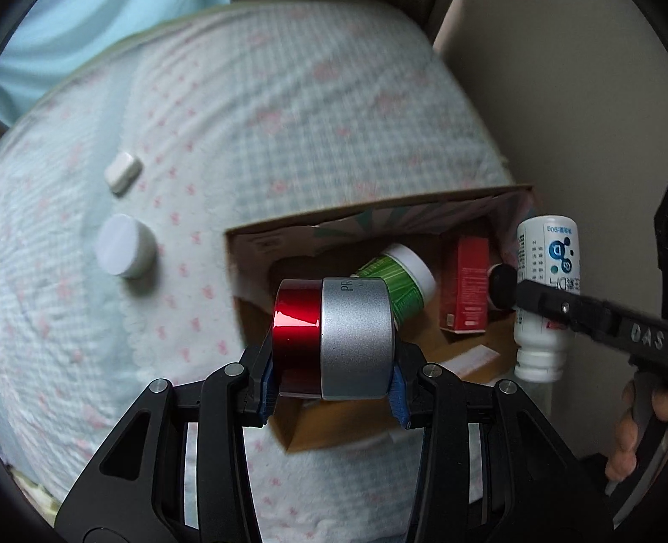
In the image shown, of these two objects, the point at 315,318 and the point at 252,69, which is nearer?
the point at 315,318

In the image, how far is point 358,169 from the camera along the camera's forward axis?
0.952 ft

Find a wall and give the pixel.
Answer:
(566, 102)

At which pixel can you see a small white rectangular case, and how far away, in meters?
(122, 171), 0.232 meters

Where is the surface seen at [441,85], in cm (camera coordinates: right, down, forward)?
(18.2, -30.9, 32.7)

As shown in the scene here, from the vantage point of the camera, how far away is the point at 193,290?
25.2cm

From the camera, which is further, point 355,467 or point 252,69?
point 252,69

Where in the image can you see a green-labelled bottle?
(401, 280)

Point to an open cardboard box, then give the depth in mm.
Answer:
(248, 246), 194 mm

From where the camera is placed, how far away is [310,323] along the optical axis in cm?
8.5

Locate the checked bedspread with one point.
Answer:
[291,123]

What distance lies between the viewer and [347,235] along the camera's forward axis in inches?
9.29

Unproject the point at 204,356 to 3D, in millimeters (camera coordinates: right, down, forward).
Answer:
(-139, 93, 246)

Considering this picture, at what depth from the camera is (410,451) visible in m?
0.25

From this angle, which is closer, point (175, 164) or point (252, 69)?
point (175, 164)

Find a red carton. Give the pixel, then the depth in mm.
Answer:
(467,285), 249 mm

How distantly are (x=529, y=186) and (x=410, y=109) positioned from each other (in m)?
0.20

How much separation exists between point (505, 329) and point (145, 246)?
1.352ft

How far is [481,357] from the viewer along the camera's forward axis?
0.21 m

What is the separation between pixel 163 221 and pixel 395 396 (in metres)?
0.30

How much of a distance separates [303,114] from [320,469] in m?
0.43

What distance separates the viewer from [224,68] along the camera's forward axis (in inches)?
11.03

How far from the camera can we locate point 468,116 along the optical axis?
1.056 feet
